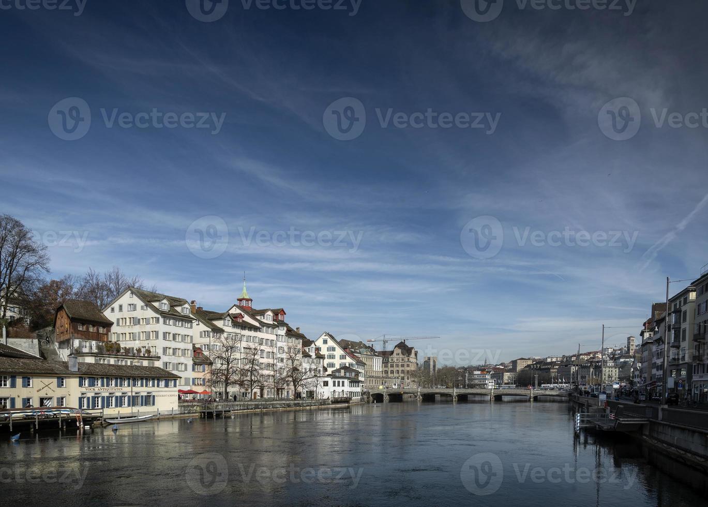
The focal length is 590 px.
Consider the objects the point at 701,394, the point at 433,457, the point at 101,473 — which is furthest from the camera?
the point at 701,394

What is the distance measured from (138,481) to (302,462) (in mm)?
11882

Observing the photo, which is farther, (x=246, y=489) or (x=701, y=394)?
(x=701, y=394)

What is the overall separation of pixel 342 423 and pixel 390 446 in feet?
90.3

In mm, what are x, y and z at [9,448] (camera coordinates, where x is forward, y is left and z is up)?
(44781, 26269, -14890)

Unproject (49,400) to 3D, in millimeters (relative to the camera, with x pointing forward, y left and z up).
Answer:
(63438, 32911, -15841)

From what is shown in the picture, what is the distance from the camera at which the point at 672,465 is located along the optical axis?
40.2 metres

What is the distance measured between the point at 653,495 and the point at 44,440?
155ft

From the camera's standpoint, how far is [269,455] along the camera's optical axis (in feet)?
145

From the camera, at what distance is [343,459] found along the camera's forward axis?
4328 cm

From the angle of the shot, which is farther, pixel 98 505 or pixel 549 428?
pixel 549 428

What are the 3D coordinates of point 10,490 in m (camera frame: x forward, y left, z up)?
(30.94, 18.12, -12.47)

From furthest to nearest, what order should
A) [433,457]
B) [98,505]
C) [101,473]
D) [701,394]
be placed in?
[701,394]
[433,457]
[101,473]
[98,505]

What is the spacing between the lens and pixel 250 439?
54.5 m

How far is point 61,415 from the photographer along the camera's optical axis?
5909 centimetres

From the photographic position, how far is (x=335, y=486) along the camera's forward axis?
109ft

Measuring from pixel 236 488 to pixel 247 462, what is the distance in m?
8.79

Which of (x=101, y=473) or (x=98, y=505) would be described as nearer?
(x=98, y=505)

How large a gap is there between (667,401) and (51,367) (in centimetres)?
6723

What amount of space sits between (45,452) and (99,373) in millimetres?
26566

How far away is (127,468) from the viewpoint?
37.4 metres

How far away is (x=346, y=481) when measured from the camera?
3469 centimetres

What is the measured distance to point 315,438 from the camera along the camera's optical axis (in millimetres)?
56594
